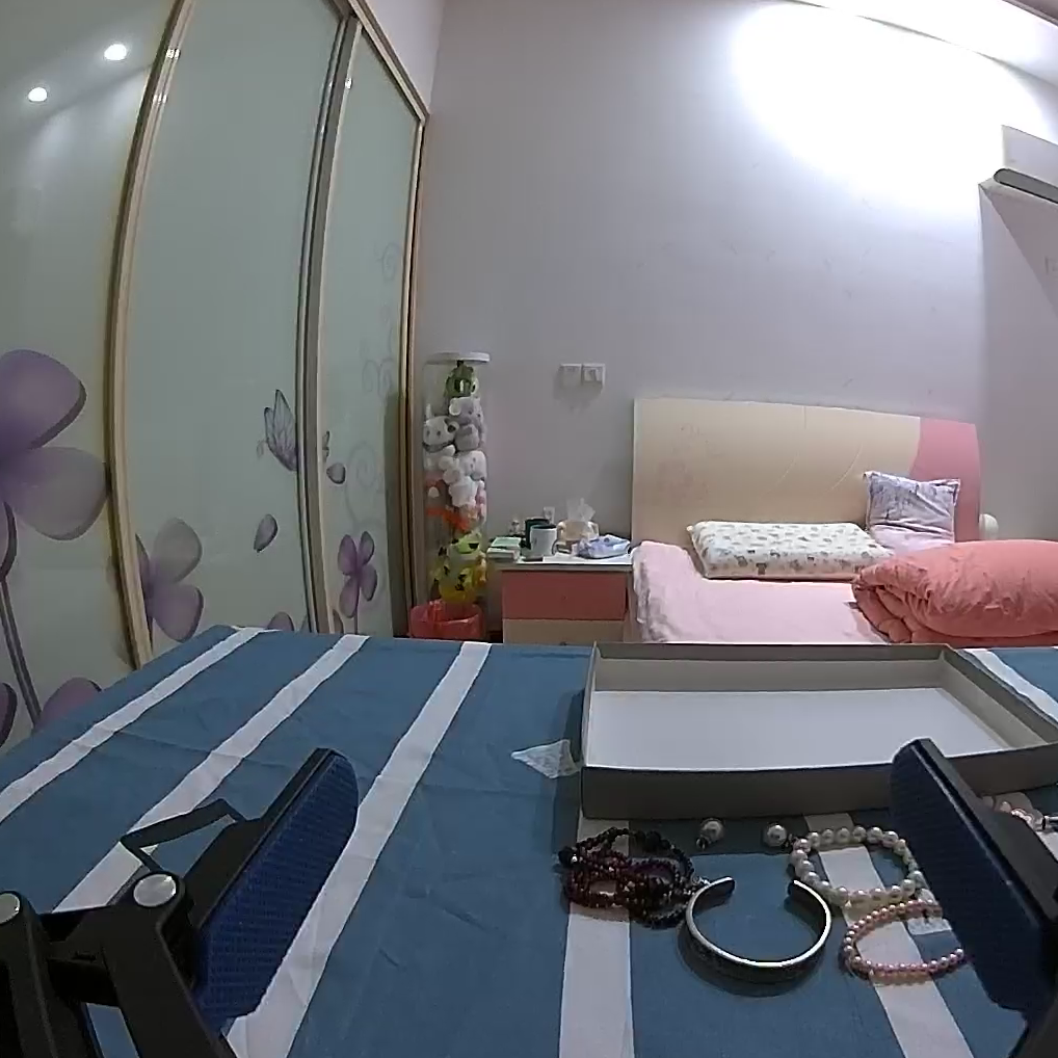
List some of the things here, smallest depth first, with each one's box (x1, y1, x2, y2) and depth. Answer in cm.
- silver bangle: [683, 878, 832, 983]; 22.4 cm
- pink pearl bracelet: [841, 899, 967, 983]; 22.5 cm
- white pearl bracelet: [789, 827, 934, 914]; 26.3 cm
- white patterned pillow: [688, 521, 891, 580]; 204.5 cm
- white patterned pillow: [865, 471, 959, 543]; 228.8 cm

